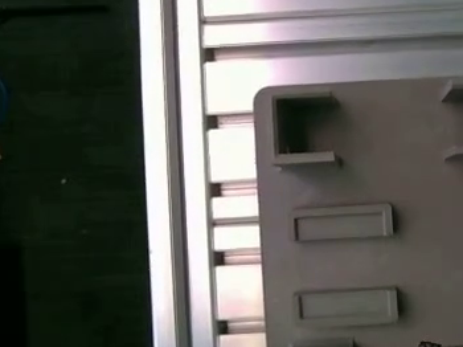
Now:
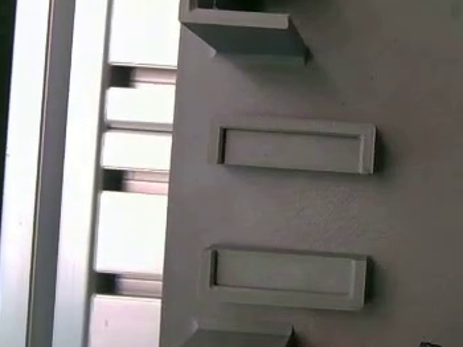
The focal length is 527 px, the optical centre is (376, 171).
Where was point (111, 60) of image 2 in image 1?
[211, 180]
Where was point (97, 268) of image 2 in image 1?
[218, 317]
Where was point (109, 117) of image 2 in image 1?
[214, 217]
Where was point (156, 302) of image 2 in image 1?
[259, 335]
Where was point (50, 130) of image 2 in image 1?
[176, 231]
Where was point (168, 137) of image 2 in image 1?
[255, 225]
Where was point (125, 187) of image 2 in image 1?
[227, 261]
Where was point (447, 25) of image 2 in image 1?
[427, 132]
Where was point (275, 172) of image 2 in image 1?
[329, 240]
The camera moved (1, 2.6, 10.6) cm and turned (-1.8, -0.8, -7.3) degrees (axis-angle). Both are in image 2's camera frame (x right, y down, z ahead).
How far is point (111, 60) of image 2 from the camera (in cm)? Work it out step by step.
Match in image 1: (211, 180)
Lens distortion: small
Without the rotation = (211, 180) rotated by (1.8, 0.8, 7.3) degrees = (220, 143)
Parallax in x = 220 − 111 = 109 px
Pixels from centre = 220 − 376 = -156 px
Depth = (focal length × move right − pixels from centre × move ahead) / parallax = (527 × 1 − (-156) × 10.6) / 109 = (527 − (-1653.6)) / 109 = 2180.6 / 109 = 20.0 cm
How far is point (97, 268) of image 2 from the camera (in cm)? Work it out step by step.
Match in image 1: (218, 317)
Lens distortion: small
Without the rotation = (218, 317) rotated by (1.8, 0.8, 7.3) degrees = (211, 278)
Parallax in x = 211 − 97 = 114 px
Pixels from centre = 211 − 376 = -165 px
Depth = (focal length × move right − pixels from centre × move ahead) / parallax = (527 × 1 − (-165) × 10.6) / 114 = (527 − (-1749)) / 114 = 2276 / 114 = 20.0 cm
